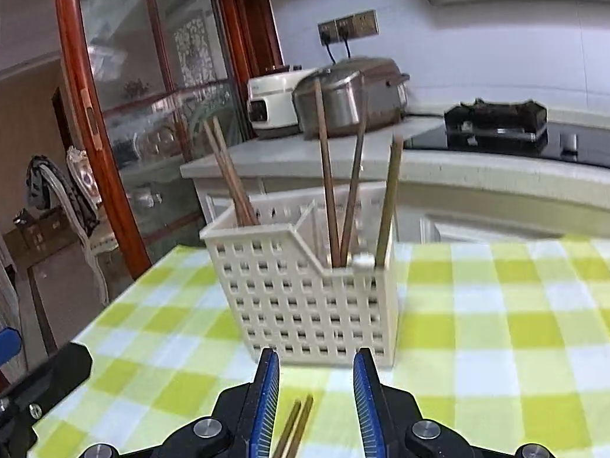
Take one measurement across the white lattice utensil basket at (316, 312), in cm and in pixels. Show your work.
Real size ≈ 16.3 cm
Edges: (299, 190), (299, 363)
Apparent size = 363 − 190 = 173 px
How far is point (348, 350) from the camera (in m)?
0.312
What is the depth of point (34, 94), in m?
3.475
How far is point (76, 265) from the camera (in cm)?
314.4
